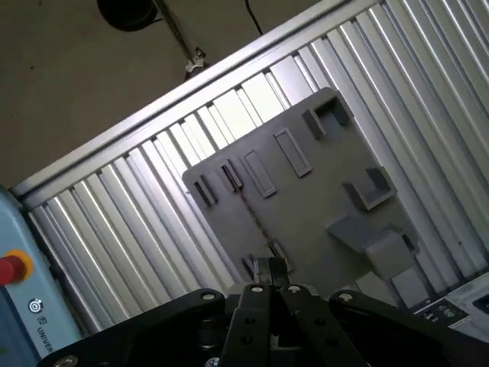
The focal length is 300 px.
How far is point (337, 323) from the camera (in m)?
0.089
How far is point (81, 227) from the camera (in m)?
0.369
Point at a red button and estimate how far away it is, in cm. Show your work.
Position in the image: (12, 267)
Opposite edges: (13, 255), (13, 282)
Span in the image = 282 − 255 = 27 px
Real span ≈ 2.8 cm
Depth = focal length × real span / span in the image = 300 × 2.8 / 27 = 31.1 cm
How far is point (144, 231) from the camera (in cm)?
36.9
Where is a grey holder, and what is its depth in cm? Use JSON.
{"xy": [387, 248], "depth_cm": 22.1}
